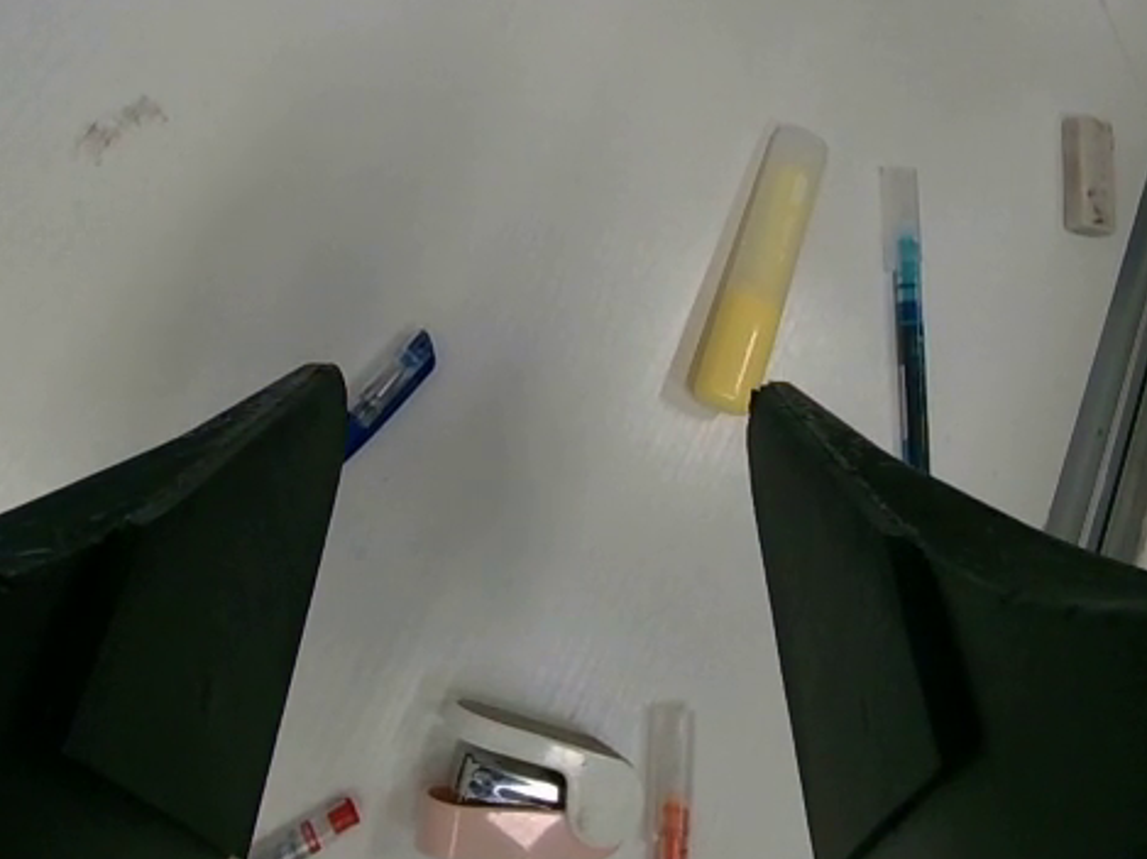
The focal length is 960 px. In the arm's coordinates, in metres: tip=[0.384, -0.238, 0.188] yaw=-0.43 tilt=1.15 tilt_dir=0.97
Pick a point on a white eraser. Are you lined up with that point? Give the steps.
White eraser: at (1087, 172)
Spot straight below the gripper: (369, 462)
Offset right in the image ≈ 0.314 m
Offset up in the image ≈ 0.138 m
Image right, in the arm's axes = (cos(yaw), sin(yaw)) = (cos(-0.43), sin(-0.43)) = (0.909, -0.417)
Image up, in the arm's axes = (-sin(yaw), cos(yaw)) = (0.417, 0.909)
Move = offset right × image right + offset up × image up = 0.314 × (0.909, -0.417) + 0.138 × (0.417, 0.909) = (0.343, -0.005) m
New position = tip + move = (0.384, -0.238) + (0.343, -0.005) = (0.727, -0.243) m
Distance to move = √(0.343² + (-0.005)²) = 0.343 m
Lined up (within 0.02 m)? 0.343 ≥ 0.02, so no
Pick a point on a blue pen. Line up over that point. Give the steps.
Blue pen: at (387, 390)
Spot straight below the gripper: (369, 462)
Offset right in the image ≈ 0.003 m
Offset up in the image ≈ 0.022 m
Image right, in the arm's axes = (cos(yaw), sin(yaw)) = (cos(-0.43), sin(-0.43)) = (0.909, -0.417)
Image up, in the arm's axes = (-sin(yaw), cos(yaw)) = (0.417, 0.909)
Move = offset right × image right + offset up × image up = 0.003 × (0.909, -0.417) + 0.022 × (0.417, 0.909) = (0.012, 0.019) m
New position = tip + move = (0.384, -0.238) + (0.012, 0.019) = (0.396, -0.219) m
Distance to move = √(0.012² + 0.019²) = 0.022 m
Lined up already (within 0.02 m)? 0.022 ≥ 0.02, so no
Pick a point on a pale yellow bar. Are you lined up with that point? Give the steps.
Pale yellow bar: at (759, 267)
Spot straight below the gripper: (369, 462)
Offset right in the image ≈ 0.136 m
Offset up in the image ≈ 0.075 m
Image right, in the arm's axes = (cos(yaw), sin(yaw)) = (cos(-0.43), sin(-0.43)) = (0.909, -0.417)
Image up, in the arm's axes = (-sin(yaw), cos(yaw)) = (0.417, 0.909)
Move = offset right × image right + offset up × image up = 0.136 × (0.909, -0.417) + 0.075 × (0.417, 0.909) = (0.155, 0.011) m
New position = tip + move = (0.384, -0.238) + (0.155, 0.011) = (0.539, -0.227) m
Distance to move = √(0.155² + 0.011²) = 0.155 m
Lined up (within 0.02 m)? 0.155 ≥ 0.02, so no
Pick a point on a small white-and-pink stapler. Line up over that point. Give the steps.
Small white-and-pink stapler: at (524, 784)
Spot straight below the gripper: (369, 462)
Offset right in the image ≈ 0.048 m
Offset up in the image ≈ -0.095 m
Image right, in the arm's axes = (cos(yaw), sin(yaw)) = (cos(-0.43), sin(-0.43)) = (0.909, -0.417)
Image up, in the arm's axes = (-sin(yaw), cos(yaw)) = (0.417, 0.909)
Move = offset right × image right + offset up × image up = 0.048 × (0.909, -0.417) + (-0.095) × (0.417, 0.909) = (0.004, -0.106) m
New position = tip + move = (0.384, -0.238) + (0.004, -0.106) = (0.388, -0.344) m
Distance to move = √(0.004² + (-0.106)²) = 0.106 m
Lined up already (within 0.02 m)? 0.106 ≥ 0.02, so no
